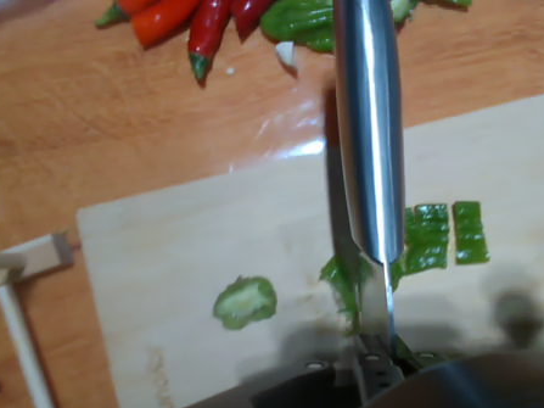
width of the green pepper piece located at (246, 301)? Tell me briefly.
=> Around 0.025 m across.
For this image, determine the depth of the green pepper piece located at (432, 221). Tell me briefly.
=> The depth is 0.306 m.
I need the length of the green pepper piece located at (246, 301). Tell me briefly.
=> It comes to about 0.037 m.
